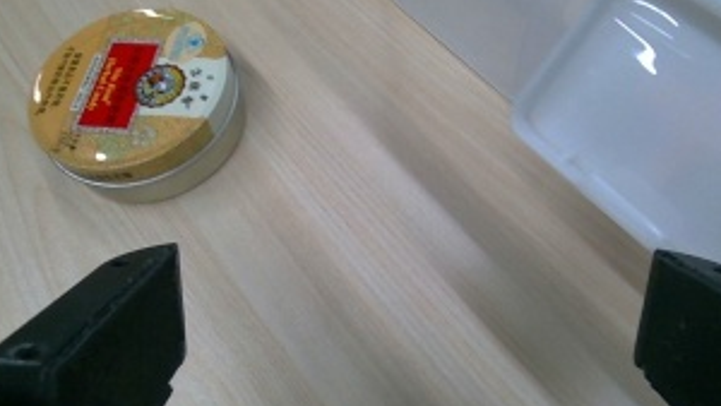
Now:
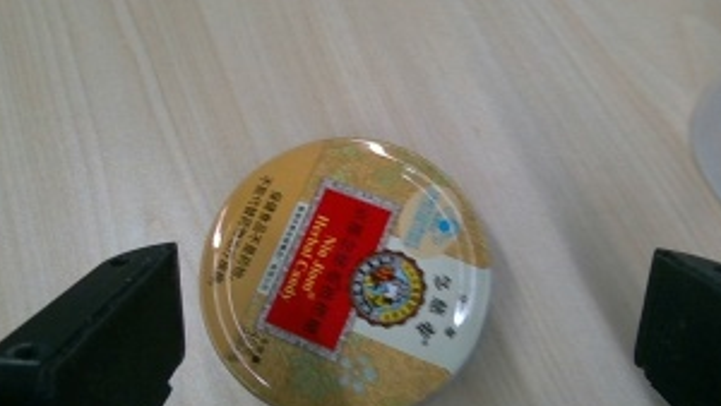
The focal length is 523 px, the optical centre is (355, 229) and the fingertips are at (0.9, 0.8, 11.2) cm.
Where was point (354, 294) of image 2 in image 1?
[138, 94]
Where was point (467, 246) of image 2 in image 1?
[210, 49]
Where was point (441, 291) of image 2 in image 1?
[195, 77]
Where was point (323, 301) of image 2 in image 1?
[116, 104]
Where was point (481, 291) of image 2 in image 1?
[221, 70]
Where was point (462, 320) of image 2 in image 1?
[211, 89]
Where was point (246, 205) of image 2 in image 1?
[57, 66]
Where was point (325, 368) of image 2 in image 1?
[121, 139]
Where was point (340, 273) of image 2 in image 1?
[127, 86]
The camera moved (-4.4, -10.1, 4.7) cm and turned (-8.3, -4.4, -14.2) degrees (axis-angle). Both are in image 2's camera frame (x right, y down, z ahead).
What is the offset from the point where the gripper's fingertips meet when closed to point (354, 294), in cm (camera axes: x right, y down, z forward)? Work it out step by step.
Same point in image 1: (138, 94)
Lens distortion: small
Corrected for the turn = (138, 94) rotated by (8.3, 4.4, 14.2) degrees = (223, -32)
Disparity in y = -32 - 294 = -326 px
Pixels from centre = -32 - 229 = -261 px
Depth = (focal length × move down - pixels from centre × move ahead) / disparity = (523 × (-10.1) - (-261) × 4.7) / (-326) = (-5282.3 - (-1226.7)) / (-326) = -4055.6 / (-326) = 12.4 cm
Right of the camera = (x - centre x) × depth / focal length = (354 - 355) × 12.4 / 523 = 0.0 cm
Down from the camera = (y - centre y) × depth / focal length = (294 - 229) × 12.4 / 523 = 1.5 cm
Offset = (right, down, depth) - fingertips = (0.0, 1.5, 12.4) - (0.9, 0.8, 11.2) = (-0.9, 0.7, 1.2) cm
If I closed now, would that point be between the fingertips? maybe
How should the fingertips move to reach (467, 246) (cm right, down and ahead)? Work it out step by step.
Same point in image 1: (210, 49)
Lens distortion: small
Corrected for the turn = (210, 49) rotated by (8.3, 4.4, 14.2) degrees = (304, -64)
Disparity in y = -64 - 246 = -310 px
Pixels from centre = -64 - 229 = -293 px
Depth = (focal length × move down - pixels from centre × move ahead) / disparity = (523 × (-10.1) - (-293) × 4.7) / (-310) = (-5282.3 - (-1377.1)) / (-310) = -3905.2 / (-310) = 12.6 cm
Right of the camera = (x - centre x) × depth / focal length = (467 - 355) × 12.6 / 523 = 2.7 cm
Down from the camera = (y - centre y) × depth / focal length = (246 - 229) × 12.6 / 523 = 0.4 cm
Offset = (right, down, depth) - fingertips = (2.7, 0.4, 12.6) - (0.9, 0.8, 11.2) = (1.8, -0.4, 1.4) cm
If I closed now, would that point be between the fingertips? maybe
